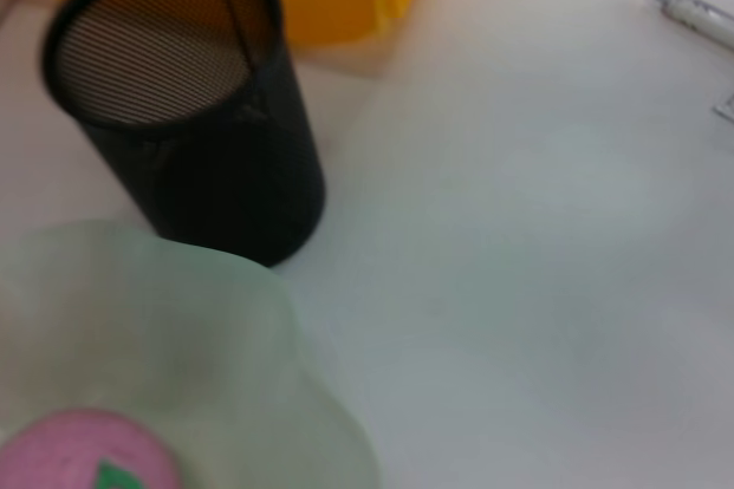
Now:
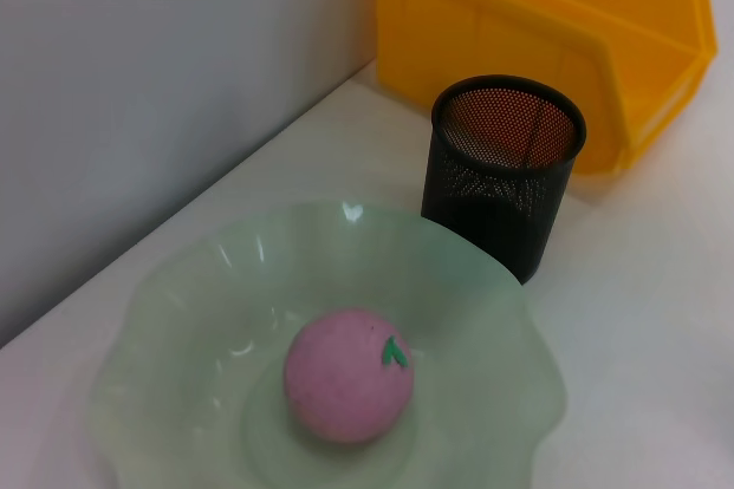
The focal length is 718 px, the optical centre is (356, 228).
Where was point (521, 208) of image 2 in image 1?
[239, 160]
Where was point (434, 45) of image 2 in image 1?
out of view
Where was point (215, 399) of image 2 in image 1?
out of view
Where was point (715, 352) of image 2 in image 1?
[578, 239]
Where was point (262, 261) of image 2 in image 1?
out of view
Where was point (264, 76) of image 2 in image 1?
out of view
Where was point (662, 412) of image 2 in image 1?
[529, 358]
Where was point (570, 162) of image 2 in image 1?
[272, 73]
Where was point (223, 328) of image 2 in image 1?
out of view
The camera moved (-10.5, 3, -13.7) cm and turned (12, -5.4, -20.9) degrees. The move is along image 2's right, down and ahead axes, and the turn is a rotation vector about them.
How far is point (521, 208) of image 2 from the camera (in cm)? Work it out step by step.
Match in image 1: (239, 160)
Lens distortion: small
Without the rotation = (239, 160) rotated by (-12, 5.4, 20.9) degrees = (311, 283)
Shift in x = 311 - 521 = -210 px
Pixels from centre = 311 - 356 = -45 px
Depth = (focal length × move right - pixels from centre × move ahead) / shift = (718 × (-10.5) - (-45) × (-13.7)) / (-210) = (-7539 - 616.5) / (-210) = -8155.5 / (-210) = 38.8 cm
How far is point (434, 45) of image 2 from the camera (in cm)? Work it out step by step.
Match in image 1: out of view, so can't triangulate
Estimated depth ≈ 50.8 cm
